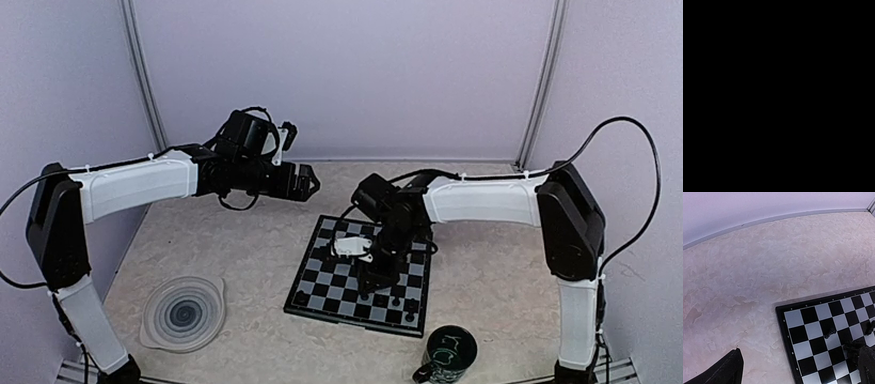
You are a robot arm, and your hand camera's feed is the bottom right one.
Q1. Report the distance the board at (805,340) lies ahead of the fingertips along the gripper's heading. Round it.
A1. About 0.12 meters.

